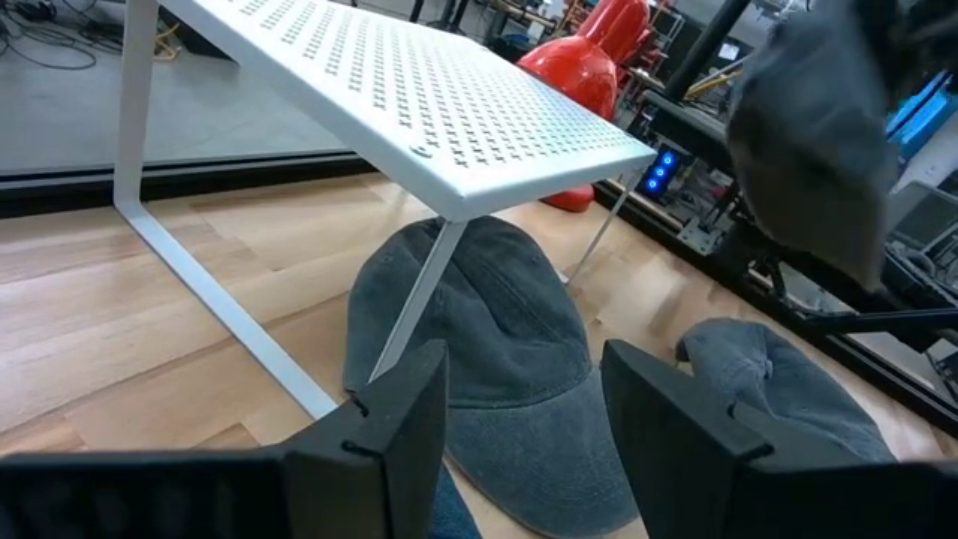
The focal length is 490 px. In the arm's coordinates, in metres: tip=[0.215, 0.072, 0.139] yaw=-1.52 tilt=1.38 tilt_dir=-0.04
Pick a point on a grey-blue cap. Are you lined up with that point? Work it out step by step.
Grey-blue cap: at (479, 345)
Spot straight below the gripper: below the image
Gap right in the image ≈ 0.030 m
Gap up in the image ≈ 0.123 m
Image right, in the arm's axes = (cos(yaw), sin(yaw)) = (cos(-1.52), sin(-1.52)) = (0.051, -0.999)
Image up, in the arm's axes = (-sin(yaw), cos(yaw)) = (0.999, 0.051)
Move = gap right × image right + gap up × image up = 0.030 × (0.051, -0.999) + 0.123 × (0.999, 0.051) = (0.124, -0.024) m
Target = tip + move = (0.215, 0.072) + (0.124, -0.024) = (0.339, 0.048) m
Distance to move = √(0.124² + (-0.024)²) = 0.126 m
Lined up (within 0.02 m)? 0.126 ≥ 0.02, so no
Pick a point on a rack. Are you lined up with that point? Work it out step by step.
Rack: at (434, 104)
Spot straight below the gripper: below the image
Gap right in the image ≈ -0.039 m
Gap up in the image ≈ 0.153 m
Image right, in the arm's axes = (cos(yaw), sin(yaw)) = (cos(-1.52), sin(-1.52)) = (0.051, -0.999)
Image up, in the arm's axes = (-sin(yaw), cos(yaw)) = (0.999, 0.051)
Move = gap right × image right + gap up × image up = -0.039 × (0.051, -0.999) + 0.153 × (0.999, 0.051) = (0.151, 0.047) m
Target = tip + move = (0.215, 0.072) + (0.151, 0.047) = (0.366, 0.119) m
Distance to move = √(0.151² + 0.047²) = 0.158 m
Lined up (within 0.02 m)? 0.158 ≥ 0.02, so no
